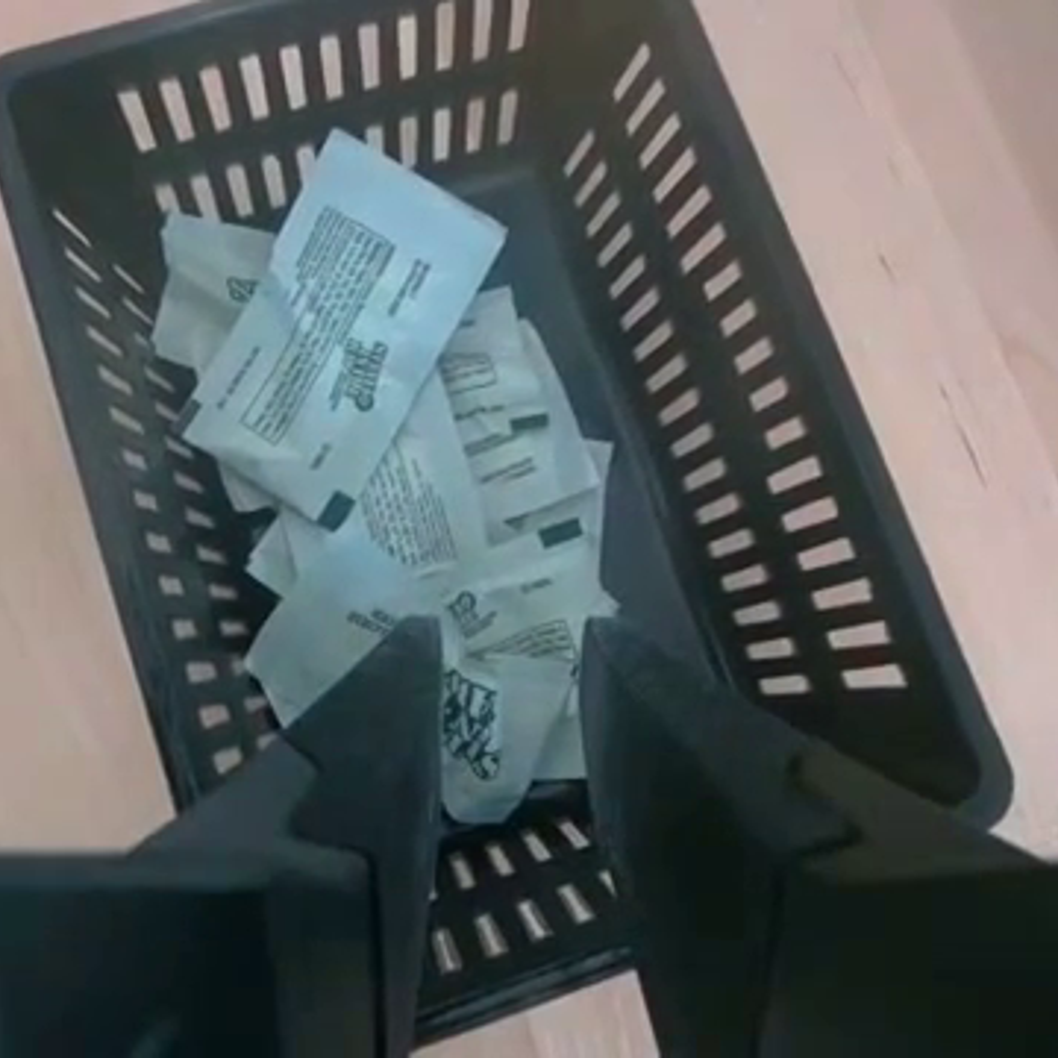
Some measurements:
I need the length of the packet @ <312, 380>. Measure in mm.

61 mm.

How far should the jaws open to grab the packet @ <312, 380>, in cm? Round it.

3 cm.

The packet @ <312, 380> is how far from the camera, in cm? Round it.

17 cm.

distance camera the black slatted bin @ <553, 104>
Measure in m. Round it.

0.19 m.

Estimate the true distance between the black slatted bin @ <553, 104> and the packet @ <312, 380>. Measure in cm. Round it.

7 cm.

